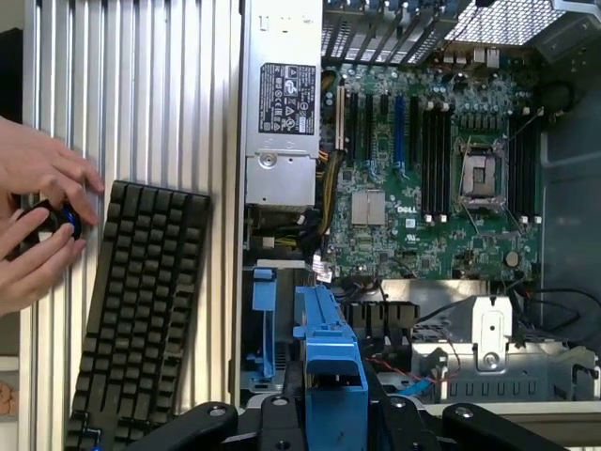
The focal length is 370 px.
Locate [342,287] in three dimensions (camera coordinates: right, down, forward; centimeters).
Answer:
(5.6, 7.7, 49.0)

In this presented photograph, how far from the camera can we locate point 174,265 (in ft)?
1.50

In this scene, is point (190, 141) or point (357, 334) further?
point (190, 141)

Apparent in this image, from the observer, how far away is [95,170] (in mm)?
475

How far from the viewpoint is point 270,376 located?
0.37 m

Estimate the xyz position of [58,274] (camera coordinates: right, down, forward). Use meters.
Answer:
(-0.288, 0.054, 0.437)

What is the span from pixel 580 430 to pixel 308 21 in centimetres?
46.3

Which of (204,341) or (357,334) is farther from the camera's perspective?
(204,341)

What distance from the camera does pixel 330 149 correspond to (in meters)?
0.48

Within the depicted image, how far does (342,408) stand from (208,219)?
41.5cm

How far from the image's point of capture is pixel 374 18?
0.39m

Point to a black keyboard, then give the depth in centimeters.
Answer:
(141, 309), 45.2 centimeters

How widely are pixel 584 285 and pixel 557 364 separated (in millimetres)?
103

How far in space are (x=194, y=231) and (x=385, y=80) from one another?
0.32 meters

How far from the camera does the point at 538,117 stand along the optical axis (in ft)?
1.66

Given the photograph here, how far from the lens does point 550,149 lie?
0.50m

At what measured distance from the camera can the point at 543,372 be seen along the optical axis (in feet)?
1.39

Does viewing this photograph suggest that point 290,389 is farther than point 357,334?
No

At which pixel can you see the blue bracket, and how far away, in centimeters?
[329, 362], 10.8 centimeters
